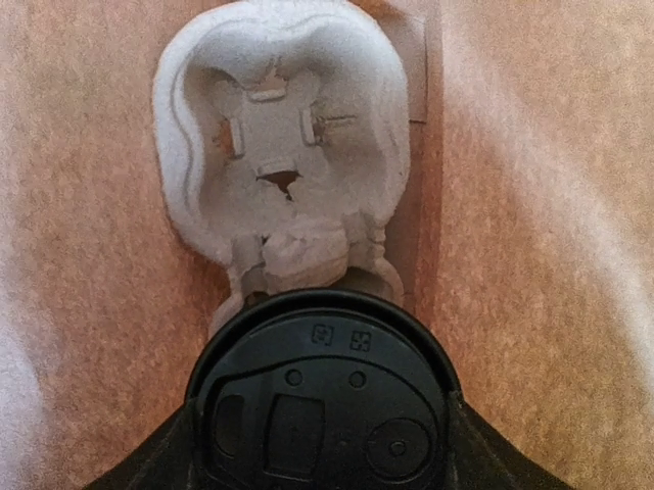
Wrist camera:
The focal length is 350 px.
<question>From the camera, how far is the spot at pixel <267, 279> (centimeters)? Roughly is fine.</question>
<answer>Depth: 11 centimeters.</answer>
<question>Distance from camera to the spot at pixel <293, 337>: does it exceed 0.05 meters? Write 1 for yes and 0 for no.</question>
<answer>1</answer>
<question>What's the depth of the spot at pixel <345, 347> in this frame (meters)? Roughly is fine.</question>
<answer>Roughly 0.08 meters.</answer>
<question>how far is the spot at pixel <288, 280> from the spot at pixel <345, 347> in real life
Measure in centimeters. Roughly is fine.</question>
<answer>approx 4 centimeters</answer>
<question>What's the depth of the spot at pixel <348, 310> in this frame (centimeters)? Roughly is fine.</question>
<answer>Approximately 9 centimeters.</answer>
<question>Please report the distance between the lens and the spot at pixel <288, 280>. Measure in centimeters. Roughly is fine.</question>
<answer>The camera is 11 centimeters from the spot at pixel <288, 280>.</answer>
